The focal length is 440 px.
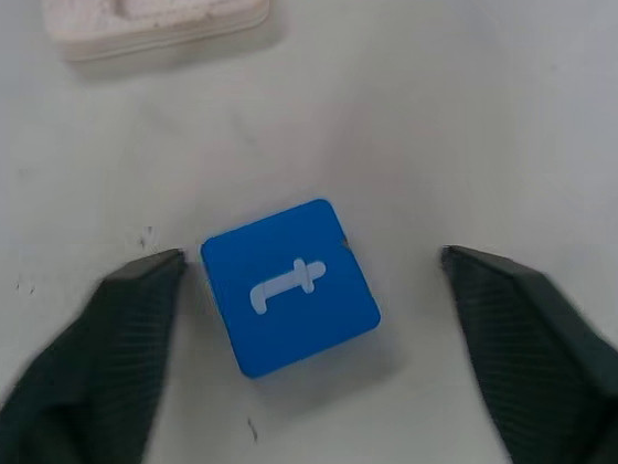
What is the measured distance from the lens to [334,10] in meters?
0.14

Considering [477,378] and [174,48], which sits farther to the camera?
[174,48]

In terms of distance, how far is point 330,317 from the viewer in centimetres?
10.0

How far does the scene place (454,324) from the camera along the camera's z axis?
11.4 cm

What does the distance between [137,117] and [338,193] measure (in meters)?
0.06

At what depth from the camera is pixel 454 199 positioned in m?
0.12

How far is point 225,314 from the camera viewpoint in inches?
3.91

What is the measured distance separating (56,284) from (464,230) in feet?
0.36

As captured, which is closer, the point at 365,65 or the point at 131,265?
the point at 131,265

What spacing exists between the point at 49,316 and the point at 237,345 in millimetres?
52

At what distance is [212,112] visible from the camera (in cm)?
12.6

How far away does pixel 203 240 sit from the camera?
11.9 centimetres

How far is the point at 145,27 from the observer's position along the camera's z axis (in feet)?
0.39

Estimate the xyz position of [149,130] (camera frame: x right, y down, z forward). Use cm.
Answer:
(-4.6, -2.9, 12.3)

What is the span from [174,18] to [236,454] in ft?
0.38

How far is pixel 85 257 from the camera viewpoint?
114 millimetres

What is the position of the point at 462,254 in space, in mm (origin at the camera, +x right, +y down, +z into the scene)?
(33, 5, 95)

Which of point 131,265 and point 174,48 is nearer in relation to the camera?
point 131,265

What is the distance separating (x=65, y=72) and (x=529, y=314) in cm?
13.3

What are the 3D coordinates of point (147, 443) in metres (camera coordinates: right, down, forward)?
(-0.030, 0.039, 0.079)

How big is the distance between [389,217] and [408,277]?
0.02 metres
